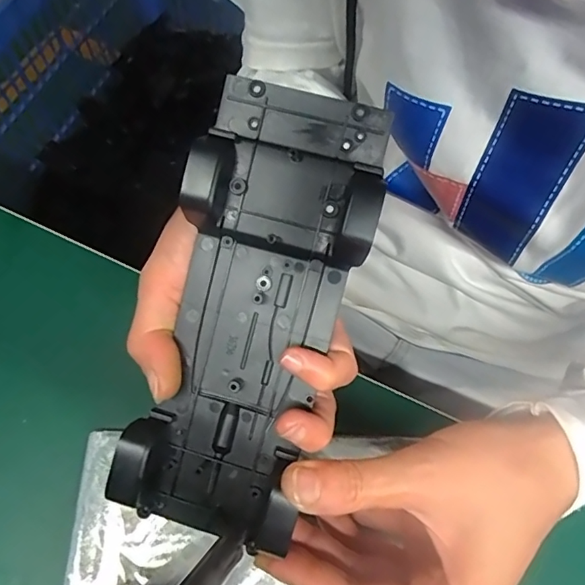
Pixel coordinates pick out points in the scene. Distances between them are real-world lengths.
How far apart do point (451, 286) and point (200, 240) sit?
23.9cm

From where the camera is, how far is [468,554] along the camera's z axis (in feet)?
0.633

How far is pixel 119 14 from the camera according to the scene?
1.137 m

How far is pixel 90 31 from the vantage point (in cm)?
108.1

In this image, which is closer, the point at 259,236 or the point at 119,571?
the point at 259,236

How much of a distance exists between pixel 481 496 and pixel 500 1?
0.207 meters

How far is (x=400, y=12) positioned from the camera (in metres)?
0.238

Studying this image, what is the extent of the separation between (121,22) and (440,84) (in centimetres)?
114.1

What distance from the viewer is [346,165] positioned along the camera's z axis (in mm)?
206

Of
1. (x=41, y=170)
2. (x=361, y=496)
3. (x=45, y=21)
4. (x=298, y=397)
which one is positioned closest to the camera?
(x=361, y=496)

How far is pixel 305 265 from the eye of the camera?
0.213 metres

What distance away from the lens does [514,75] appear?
9.20 inches

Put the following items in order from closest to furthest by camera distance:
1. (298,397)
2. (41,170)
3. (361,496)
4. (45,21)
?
(361,496) < (298,397) < (45,21) < (41,170)

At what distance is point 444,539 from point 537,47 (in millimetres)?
214

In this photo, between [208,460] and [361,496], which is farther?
[208,460]

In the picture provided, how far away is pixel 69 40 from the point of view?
40.93 inches

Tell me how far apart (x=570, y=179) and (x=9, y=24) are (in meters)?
0.985

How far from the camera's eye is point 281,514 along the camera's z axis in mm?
199

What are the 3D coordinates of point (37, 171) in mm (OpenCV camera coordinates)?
(-542, -258, 1065)

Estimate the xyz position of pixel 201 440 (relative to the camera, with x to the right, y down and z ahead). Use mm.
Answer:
(-40, 66, 222)

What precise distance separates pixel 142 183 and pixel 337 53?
35.15 inches

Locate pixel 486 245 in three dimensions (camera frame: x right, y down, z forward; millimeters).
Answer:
(124, -30, 319)

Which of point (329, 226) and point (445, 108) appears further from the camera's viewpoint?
point (445, 108)
